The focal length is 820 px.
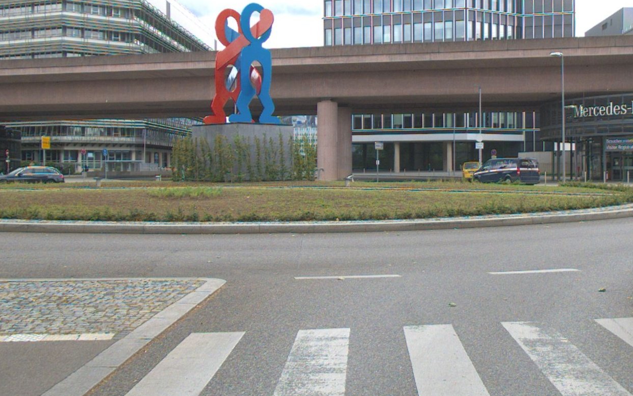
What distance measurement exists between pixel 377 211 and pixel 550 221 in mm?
4478

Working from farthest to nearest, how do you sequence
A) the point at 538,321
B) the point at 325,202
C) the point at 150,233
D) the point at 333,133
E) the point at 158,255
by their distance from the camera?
the point at 333,133 > the point at 325,202 > the point at 150,233 > the point at 158,255 > the point at 538,321

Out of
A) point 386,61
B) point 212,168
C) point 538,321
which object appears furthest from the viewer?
point 386,61

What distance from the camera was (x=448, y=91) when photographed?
75.8 metres

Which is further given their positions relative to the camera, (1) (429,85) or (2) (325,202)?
(1) (429,85)

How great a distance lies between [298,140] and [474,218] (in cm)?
1588

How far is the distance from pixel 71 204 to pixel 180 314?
50.6 ft

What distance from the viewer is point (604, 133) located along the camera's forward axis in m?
69.7

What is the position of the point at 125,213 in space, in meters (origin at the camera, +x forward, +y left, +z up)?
(20.15, 4.54, -0.35)

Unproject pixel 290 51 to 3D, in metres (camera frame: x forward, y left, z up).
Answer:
(76.22, 2.39, 12.94)

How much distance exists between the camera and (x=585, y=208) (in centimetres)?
2355

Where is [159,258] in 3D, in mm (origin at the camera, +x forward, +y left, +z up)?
(14190, 2633, -961)

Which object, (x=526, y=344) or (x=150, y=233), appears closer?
(x=526, y=344)

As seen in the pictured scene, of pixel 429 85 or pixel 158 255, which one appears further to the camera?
pixel 429 85

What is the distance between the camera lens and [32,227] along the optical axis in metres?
18.5

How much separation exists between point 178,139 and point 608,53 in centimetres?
4425

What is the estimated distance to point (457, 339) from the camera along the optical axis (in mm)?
7319

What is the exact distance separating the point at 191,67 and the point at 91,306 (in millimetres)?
72589

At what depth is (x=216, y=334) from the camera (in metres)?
7.62

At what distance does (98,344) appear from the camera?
7.08 m

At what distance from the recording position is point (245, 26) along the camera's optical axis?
1395 inches

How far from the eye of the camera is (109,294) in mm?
10078

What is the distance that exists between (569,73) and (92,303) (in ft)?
225
